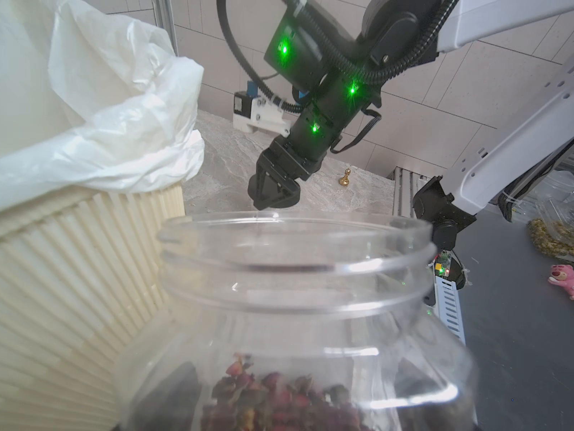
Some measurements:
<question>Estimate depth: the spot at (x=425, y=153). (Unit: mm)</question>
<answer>Roughly 651 millimeters</answer>
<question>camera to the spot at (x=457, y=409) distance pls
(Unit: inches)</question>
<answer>Roughly 10.3 inches</answer>
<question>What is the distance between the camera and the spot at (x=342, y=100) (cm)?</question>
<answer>Roughly 27.2 centimeters</answer>
